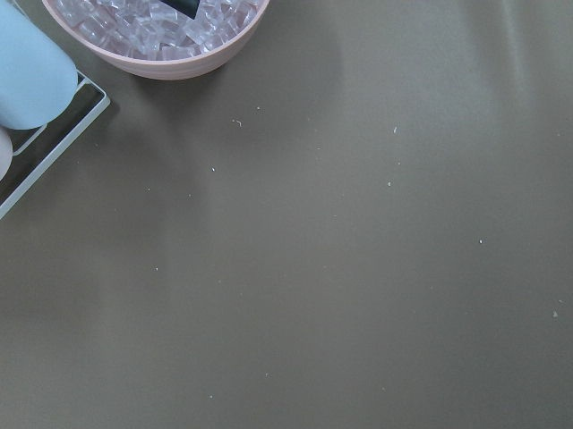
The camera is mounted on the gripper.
Question: Point 479,15 — depth, in centimeters? Answer in JSON.
Answer: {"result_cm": 48}

Question: For this image, determine the depth of point 438,239. (in centimeters) Answer in JSON.
Answer: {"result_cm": 43}

Question: What's the depth of point 474,135 in this frame, in centimeters? Answer in JSON.
Answer: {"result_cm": 45}

Question: What distance is point 128,284 from the camera at, in centimeters? Answer in JSON.
Answer: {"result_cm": 39}

Question: Camera-to-point 361,372 range, in centimeters? Answer in JSON.
Answer: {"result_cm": 40}

